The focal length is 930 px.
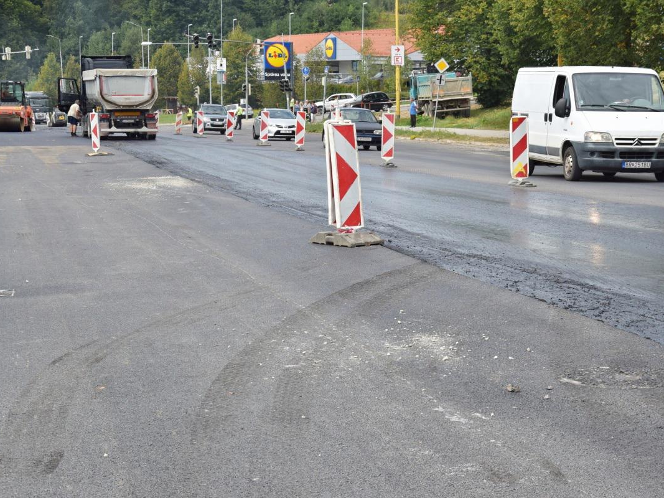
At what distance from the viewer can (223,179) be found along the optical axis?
1921 centimetres

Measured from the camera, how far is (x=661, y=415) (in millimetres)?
4665

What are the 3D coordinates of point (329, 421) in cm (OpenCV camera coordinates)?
(-1, 86, 463)

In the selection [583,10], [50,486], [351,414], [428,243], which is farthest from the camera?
[583,10]

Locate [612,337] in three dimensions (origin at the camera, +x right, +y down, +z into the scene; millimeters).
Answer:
(1876, 589, 6215)

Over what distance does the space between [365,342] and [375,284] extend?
199 centimetres

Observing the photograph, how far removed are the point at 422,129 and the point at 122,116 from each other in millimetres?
15947

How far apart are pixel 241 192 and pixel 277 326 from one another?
10.2m

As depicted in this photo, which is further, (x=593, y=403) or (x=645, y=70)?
(x=645, y=70)

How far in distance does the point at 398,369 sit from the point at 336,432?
1.14 metres

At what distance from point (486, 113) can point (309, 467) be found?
53794mm

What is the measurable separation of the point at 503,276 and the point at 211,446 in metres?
4.64

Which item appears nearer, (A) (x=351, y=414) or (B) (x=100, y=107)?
(A) (x=351, y=414)

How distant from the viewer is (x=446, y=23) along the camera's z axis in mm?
59375

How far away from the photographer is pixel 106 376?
548 cm

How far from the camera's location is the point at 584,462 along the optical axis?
13.3 ft

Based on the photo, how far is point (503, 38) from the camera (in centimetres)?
4874

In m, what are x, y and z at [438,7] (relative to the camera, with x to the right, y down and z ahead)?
(7.08, -16.09, 61.91)

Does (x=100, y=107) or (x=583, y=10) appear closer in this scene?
(x=583, y=10)

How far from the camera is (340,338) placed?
625 centimetres

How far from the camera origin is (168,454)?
423cm

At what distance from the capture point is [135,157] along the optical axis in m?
27.3

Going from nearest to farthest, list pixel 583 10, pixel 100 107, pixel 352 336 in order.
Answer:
pixel 352 336
pixel 583 10
pixel 100 107
